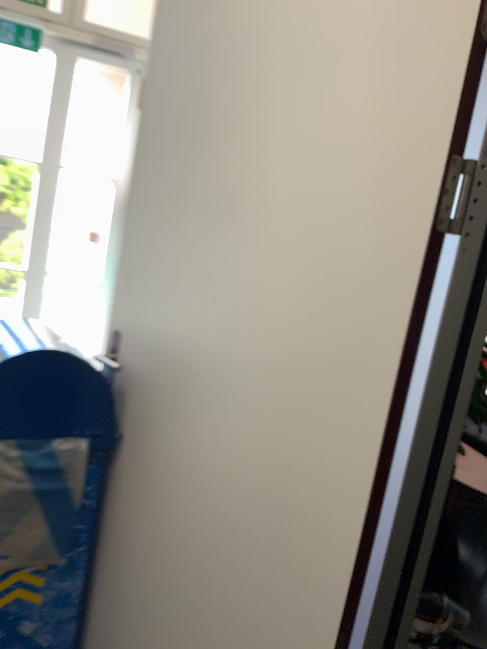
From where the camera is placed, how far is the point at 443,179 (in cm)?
86

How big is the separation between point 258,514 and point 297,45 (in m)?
0.93

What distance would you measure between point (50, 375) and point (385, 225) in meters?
0.88

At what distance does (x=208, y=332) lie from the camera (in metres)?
1.23

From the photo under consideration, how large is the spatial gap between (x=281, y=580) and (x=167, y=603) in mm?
397

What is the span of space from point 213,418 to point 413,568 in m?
0.49

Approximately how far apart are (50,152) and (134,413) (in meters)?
3.09

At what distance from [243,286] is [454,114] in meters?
0.51

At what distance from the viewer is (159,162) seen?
1404 millimetres

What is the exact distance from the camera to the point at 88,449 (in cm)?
145

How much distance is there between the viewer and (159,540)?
1336 mm

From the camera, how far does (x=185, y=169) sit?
1.32 m

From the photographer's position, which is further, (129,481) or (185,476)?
(129,481)

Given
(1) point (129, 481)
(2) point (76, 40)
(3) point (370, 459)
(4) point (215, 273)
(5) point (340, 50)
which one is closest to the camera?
(3) point (370, 459)

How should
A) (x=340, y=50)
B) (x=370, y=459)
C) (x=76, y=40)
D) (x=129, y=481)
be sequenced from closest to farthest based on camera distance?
1. (x=370, y=459)
2. (x=340, y=50)
3. (x=129, y=481)
4. (x=76, y=40)

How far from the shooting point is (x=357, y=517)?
3.05 feet

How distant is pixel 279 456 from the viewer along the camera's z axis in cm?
106

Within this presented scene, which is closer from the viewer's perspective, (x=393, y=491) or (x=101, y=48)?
(x=393, y=491)

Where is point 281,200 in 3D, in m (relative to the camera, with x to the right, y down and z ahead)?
(0.07, -0.24, 1.09)

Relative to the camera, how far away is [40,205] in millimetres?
3959

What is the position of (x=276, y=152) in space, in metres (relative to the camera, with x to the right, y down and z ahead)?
(0.06, -0.34, 1.10)

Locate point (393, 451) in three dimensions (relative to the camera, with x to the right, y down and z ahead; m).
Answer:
(0.26, 0.23, 0.96)

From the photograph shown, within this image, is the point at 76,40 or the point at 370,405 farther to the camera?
the point at 76,40
